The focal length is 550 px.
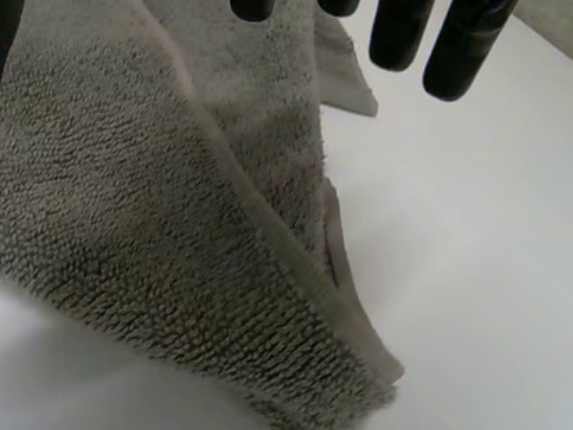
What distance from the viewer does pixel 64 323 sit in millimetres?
293

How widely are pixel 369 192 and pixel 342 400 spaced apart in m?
0.164

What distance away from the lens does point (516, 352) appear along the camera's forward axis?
38.6cm

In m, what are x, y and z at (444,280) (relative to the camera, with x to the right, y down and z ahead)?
(0.110, 0.046, 0.398)

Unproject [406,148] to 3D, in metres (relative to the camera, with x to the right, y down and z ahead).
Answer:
(0.096, -0.054, 0.455)

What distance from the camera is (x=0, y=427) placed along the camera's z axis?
25.8 cm

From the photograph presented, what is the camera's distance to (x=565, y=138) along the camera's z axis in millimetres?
539

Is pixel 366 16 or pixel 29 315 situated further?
pixel 366 16

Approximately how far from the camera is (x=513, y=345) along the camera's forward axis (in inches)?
15.29

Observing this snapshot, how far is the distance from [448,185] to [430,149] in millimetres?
35

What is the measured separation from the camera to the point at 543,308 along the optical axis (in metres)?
0.415

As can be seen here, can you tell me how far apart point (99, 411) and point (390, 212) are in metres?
0.245

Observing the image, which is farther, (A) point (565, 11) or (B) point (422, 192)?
(A) point (565, 11)

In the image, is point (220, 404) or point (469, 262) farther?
point (469, 262)

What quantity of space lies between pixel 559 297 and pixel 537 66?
11.11 inches

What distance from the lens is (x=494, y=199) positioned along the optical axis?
459 millimetres

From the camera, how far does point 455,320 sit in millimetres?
383

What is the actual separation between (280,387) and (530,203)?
287mm

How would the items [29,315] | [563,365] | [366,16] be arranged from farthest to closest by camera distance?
[366,16], [563,365], [29,315]

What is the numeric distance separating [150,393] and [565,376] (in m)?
0.279

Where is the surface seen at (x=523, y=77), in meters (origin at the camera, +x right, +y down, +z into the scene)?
(0.237, -0.139, 0.575)

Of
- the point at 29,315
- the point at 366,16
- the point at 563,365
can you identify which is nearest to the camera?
the point at 29,315

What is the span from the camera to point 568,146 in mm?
533
